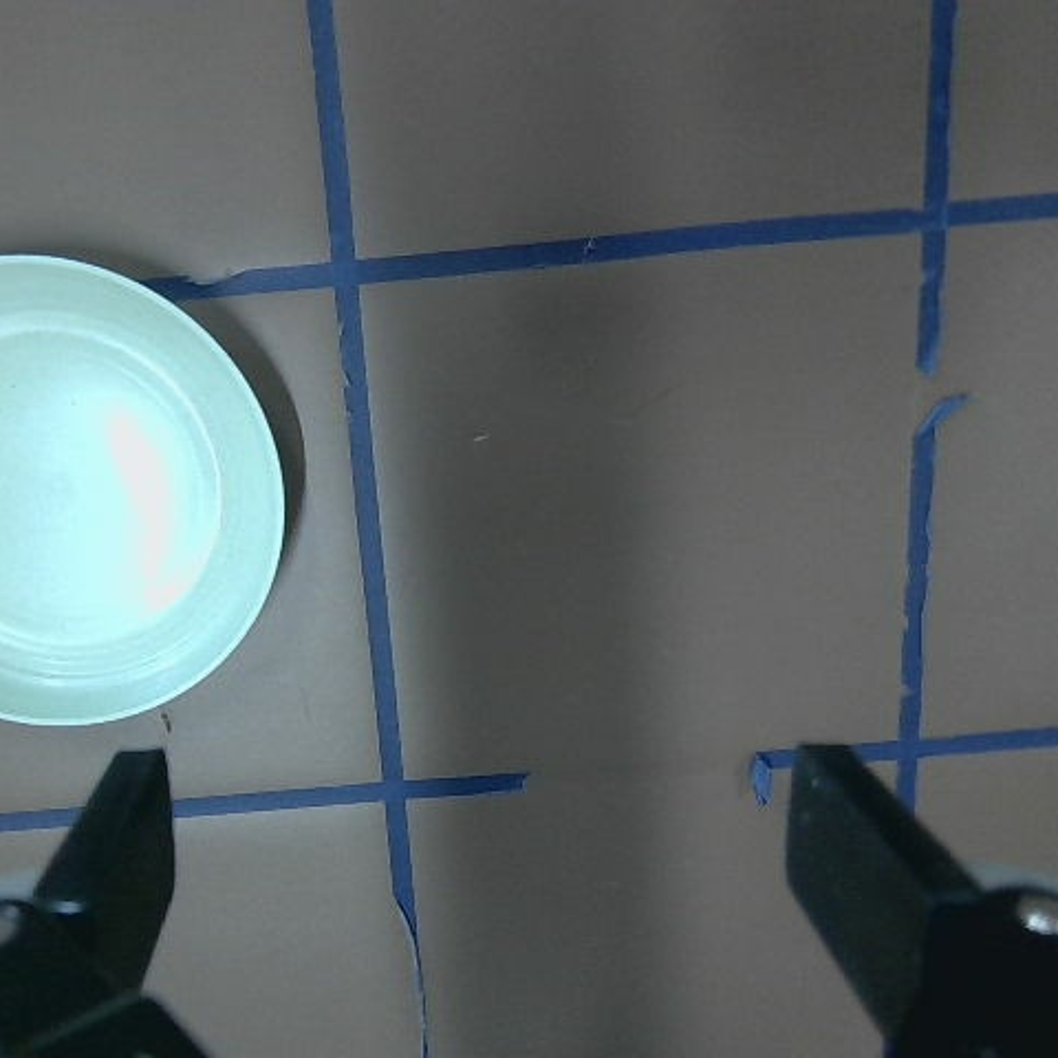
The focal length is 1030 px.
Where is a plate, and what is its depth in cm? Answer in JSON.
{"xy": [40, 474], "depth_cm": 43.5}
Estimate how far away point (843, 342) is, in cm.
42.5
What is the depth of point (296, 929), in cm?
50.1
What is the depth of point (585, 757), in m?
0.47
